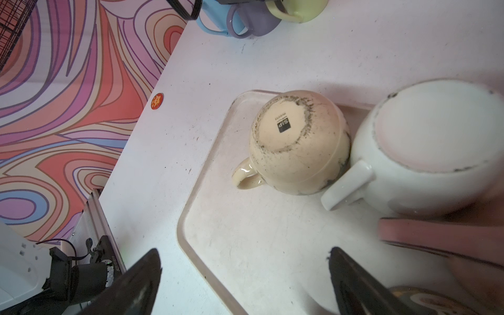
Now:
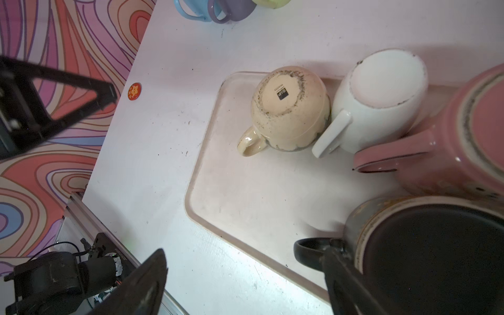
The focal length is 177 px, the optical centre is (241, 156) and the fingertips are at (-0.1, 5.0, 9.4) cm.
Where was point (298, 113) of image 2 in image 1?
[300, 153]
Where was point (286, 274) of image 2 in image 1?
out of view
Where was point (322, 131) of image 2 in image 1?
[335, 179]
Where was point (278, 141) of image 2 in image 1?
[275, 183]
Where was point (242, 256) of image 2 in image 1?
[223, 308]
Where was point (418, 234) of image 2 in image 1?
out of view
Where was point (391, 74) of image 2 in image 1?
[445, 118]
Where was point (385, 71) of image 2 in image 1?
[435, 113]
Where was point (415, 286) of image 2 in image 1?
out of view
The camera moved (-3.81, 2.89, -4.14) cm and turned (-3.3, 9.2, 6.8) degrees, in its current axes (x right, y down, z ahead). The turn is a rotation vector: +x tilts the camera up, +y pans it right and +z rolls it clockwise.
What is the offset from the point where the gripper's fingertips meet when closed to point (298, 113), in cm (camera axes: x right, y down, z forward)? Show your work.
Same point in image 1: (300, 153)
Lens distortion: small
Without the rotation = (300, 153) rotated by (3.3, -9.2, -6.8) degrees = (269, 138)
Parallax in x = 269 − 298 = -29 px
Pixels from centre = 269 − 241 = 28 px
Depth = (focal length × move right − pixels from centre × move ahead) / parallax = (177 × (-3.81) − 28 × (-4.14)) / (-29) = (-674.37 − (-115.92)) / (-29) = -558.45 / (-29) = 19.3 cm
Right of the camera ≈ 6.2 cm
Down from the camera ≈ -4.4 cm
Offset = (right, down, depth) − fingertips = (6.2, -4.4, 19.3) − (-0.1, 5.0, 9.4) = (6.3, -9.4, 9.9) cm
If I closed now, would that point be between the fingertips? no
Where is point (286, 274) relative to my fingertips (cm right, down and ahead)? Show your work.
Same point in image 1: out of view, so can't triangulate
Estimated depth ≈ 24.1 cm
Right of the camera ≈ 6.1 cm
Down from the camera ≈ 15.1 cm
Offset = (right, down, depth) − fingertips = (6.1, 15.1, 24.1) − (-0.1, 5.0, 9.4) = (6.2, 10.1, 14.7) cm
If I closed now, would that point be between the fingertips? no
